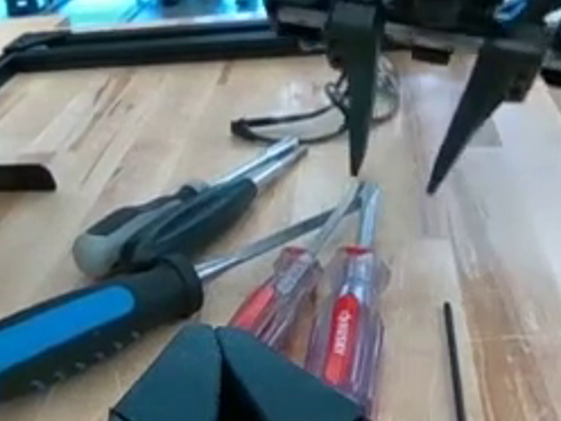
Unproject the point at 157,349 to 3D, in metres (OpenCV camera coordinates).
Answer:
(-0.062, 0.070, 0.360)

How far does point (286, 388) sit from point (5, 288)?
0.37m

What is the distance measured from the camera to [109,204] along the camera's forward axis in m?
0.49

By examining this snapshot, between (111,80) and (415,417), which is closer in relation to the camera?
(415,417)

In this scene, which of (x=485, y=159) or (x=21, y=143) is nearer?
(x=485, y=159)

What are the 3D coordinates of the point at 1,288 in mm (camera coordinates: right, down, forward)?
(-166, 46, 414)

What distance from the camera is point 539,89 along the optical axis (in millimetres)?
602

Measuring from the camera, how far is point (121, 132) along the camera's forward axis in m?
0.60

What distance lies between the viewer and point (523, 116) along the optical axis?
0.56 metres

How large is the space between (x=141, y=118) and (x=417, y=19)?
307 millimetres

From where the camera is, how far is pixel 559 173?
48.8 centimetres

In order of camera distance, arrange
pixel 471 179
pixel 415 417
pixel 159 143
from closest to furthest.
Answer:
pixel 415 417
pixel 471 179
pixel 159 143

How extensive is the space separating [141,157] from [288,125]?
117mm

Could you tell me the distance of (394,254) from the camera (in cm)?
42.2

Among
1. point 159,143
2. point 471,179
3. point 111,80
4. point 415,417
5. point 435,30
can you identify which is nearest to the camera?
point 415,417

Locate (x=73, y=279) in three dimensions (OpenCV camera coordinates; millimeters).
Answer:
(-122, 40, 417)

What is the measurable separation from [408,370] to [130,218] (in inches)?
6.81

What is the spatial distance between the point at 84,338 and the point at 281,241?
0.466 ft

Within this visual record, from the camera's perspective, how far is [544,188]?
1.551ft

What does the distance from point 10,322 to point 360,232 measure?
20.8cm

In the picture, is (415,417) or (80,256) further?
(80,256)

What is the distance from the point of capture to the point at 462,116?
388mm

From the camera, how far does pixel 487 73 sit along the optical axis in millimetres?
376
